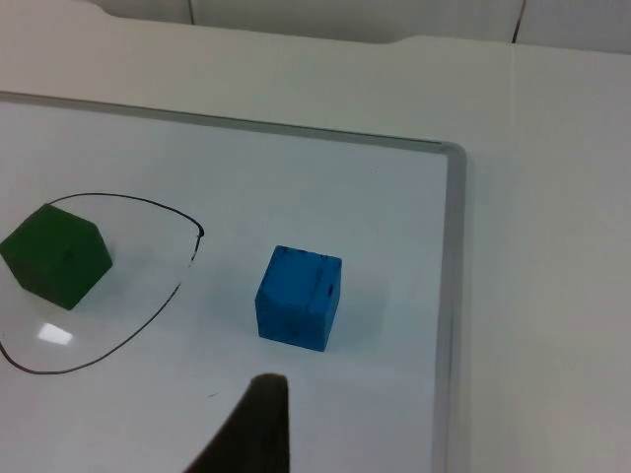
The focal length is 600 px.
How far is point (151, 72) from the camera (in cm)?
64.6
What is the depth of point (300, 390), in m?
0.404
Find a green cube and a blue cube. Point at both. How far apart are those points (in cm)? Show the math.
Green cube: pixel (58, 254), depth: about 41.8 cm
Blue cube: pixel (298, 299), depth: about 39.2 cm
Gap in the image plane: about 16.8 cm
Depth gap = 41.8 - 39.2 = 2.6 cm
Distance = sqrt(gap in the image plane^2 + depth gap^2) = sqrt(16.8^2 + 2.6^2) = 17.0 cm
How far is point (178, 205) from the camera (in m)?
0.517
